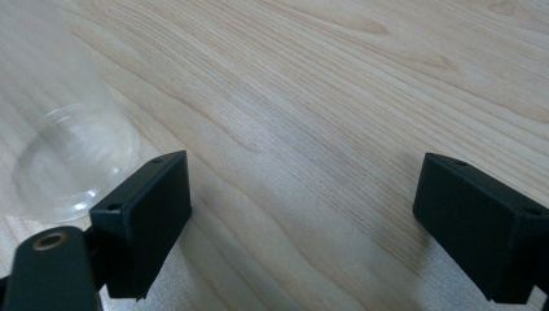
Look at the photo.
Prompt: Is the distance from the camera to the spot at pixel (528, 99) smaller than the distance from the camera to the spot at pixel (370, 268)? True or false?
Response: False.

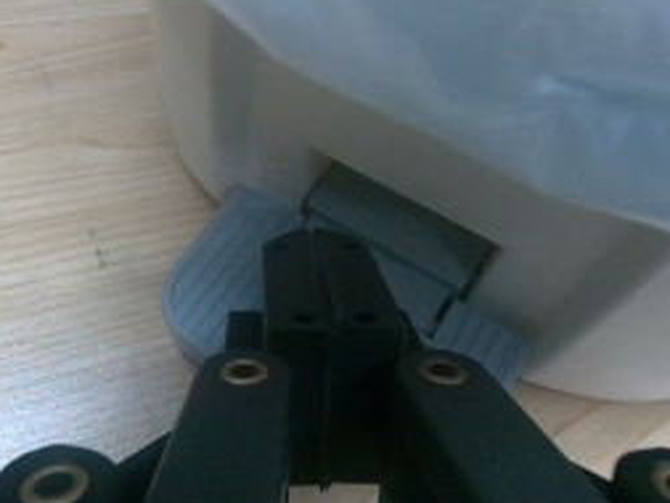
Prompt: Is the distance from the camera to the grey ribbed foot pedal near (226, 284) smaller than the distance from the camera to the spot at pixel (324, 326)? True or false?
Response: False.

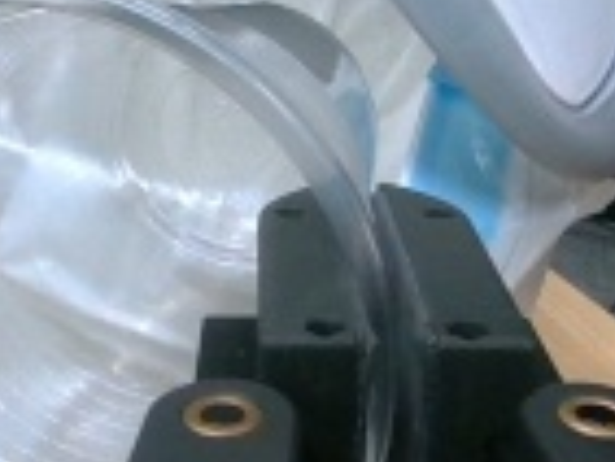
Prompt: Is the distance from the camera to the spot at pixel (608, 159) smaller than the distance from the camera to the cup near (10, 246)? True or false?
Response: False.

